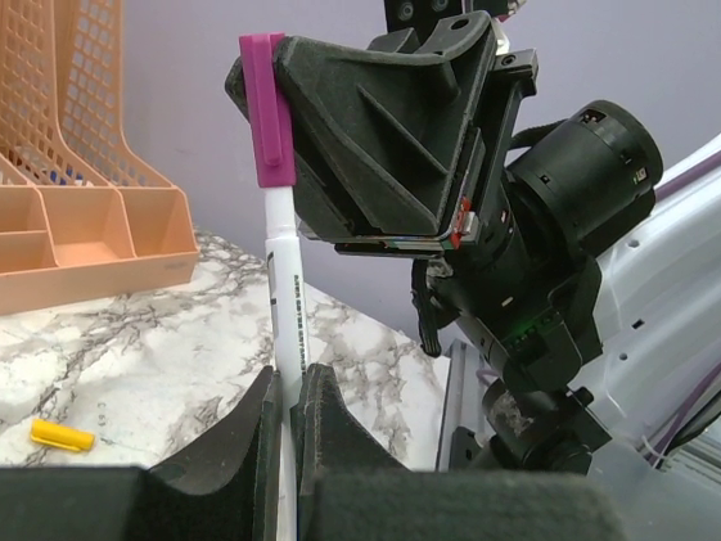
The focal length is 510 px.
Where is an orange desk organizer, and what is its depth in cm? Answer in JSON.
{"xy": [34, 208], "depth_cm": 44.2}
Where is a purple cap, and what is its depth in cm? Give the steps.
Location: (270, 118)
Edge pixels: (261, 35), (273, 186)
Size in pixels = √((273 - 261)² + (186 - 35)²) = 151 px
Actual size ≈ 3.9 cm
Distance from the camera = focal length · actual size / size in pixels = 510 · 3.9 / 151 = 13.2 cm
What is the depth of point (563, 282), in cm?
28.2
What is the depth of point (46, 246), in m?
0.444
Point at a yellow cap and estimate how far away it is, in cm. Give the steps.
Location: (48, 433)
Edge pixels: (32, 429), (92, 446)
Size in pixels = √((92 - 32)² + (446 - 429)²) = 62 px
Actual size ≈ 4.0 cm
Distance from the camera = focal length · actual size / size in pixels = 510 · 4.0 / 62 = 32.9 cm
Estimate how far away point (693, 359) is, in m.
0.361
